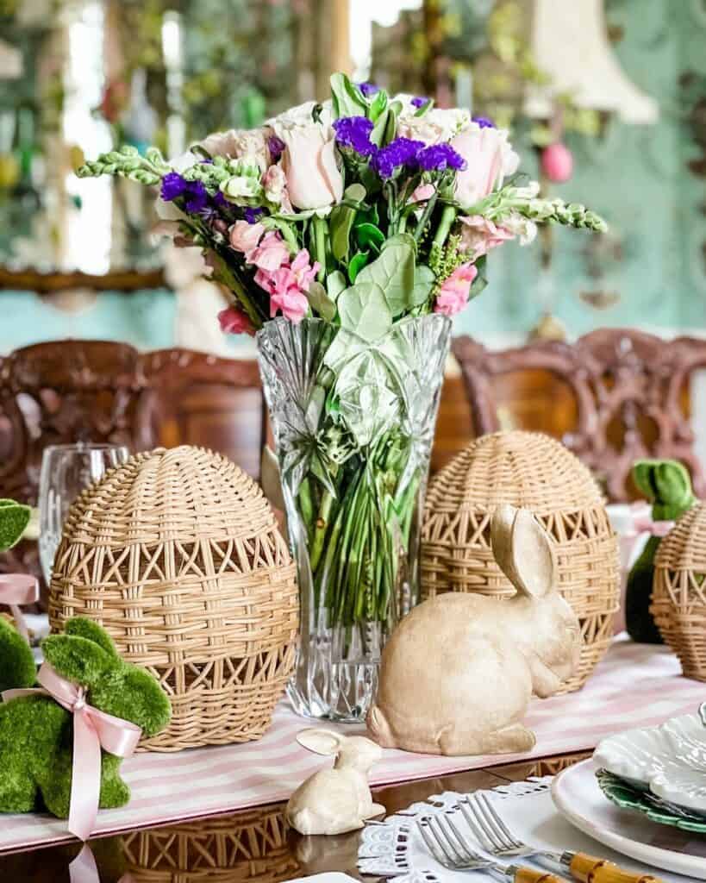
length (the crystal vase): 0.9 feet
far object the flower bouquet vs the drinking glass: the drinking glass
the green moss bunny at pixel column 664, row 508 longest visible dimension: 0.5 feet
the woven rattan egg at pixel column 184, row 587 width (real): 0.5 feet
